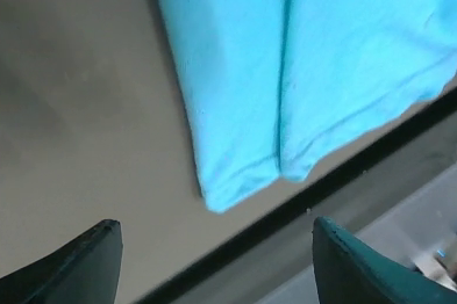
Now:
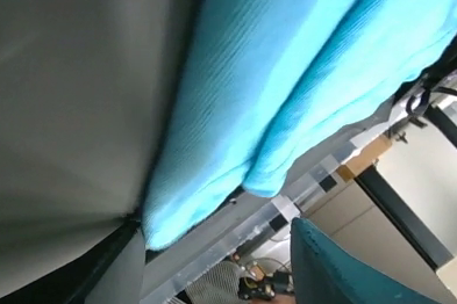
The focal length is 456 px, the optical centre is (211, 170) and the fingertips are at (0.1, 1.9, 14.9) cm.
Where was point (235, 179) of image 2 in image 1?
[271, 168]
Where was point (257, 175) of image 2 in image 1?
[284, 163]
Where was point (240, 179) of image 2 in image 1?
[276, 169]
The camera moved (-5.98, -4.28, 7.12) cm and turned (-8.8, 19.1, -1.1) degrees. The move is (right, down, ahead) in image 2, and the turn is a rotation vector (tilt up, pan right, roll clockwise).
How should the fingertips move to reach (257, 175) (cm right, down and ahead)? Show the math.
In image 1: (284, 163)
Lens distortion: small
With the camera's turn undone = (284, 163) rotated by (8.8, -19.1, 1.1) degrees = (131, 91)
Parallax in x = 131 − 257 = -126 px
Pixels from centre = 131 − 211 = -80 px
Depth = (focal length × move right − pixels from centre × move ahead) / parallax = (456 × (-5.98) − (-80) × 7.12) / (-126) = (-2726.88 − (-569.6)) / (-126) = -2157.28 / (-126) = 17.1 cm
Right of the camera = (x − centre x) × depth / focal length = (257 − 211) × 17.1 / 456 = 1.7 cm
Down from the camera = (y − centre y) × depth / focal length = (175 − 170) × 17.1 / 456 = 0.2 cm
From the fingertips = (right, down, depth) − fingertips = (1.7, 0.2, 17.1) − (0.1, 1.9, 14.9) = (1.6, -1.7, 2.2) cm
Between the fingers? no
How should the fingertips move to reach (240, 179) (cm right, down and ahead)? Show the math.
In image 1: (276, 169)
Lens distortion: small
With the camera's turn undone = (276, 169) rotated by (8.8, -19.1, 1.1) degrees = (123, 97)
Parallax in x = 123 − 240 = -117 px
Pixels from centre = 123 − 211 = -88 px
Depth = (focal length × move right − pixels from centre × move ahead) / parallax = (456 × (-5.98) − (-88) × 7.12) / (-117) = (-2726.88 − (-626.56)) / (-117) = -2100.32 / (-117) = 18.0 cm
Right of the camera = (x − centre x) × depth / focal length = (240 − 211) × 18.0 / 456 = 1.1 cm
Down from the camera = (y − centre y) × depth / focal length = (179 − 170) × 18.0 / 456 = 0.4 cm
From the fingertips = (right, down, depth) − fingertips = (1.1, 0.4, 18.0) − (0.1, 1.9, 14.9) = (1.0, -1.5, 3.1) cm
Between the fingers? no
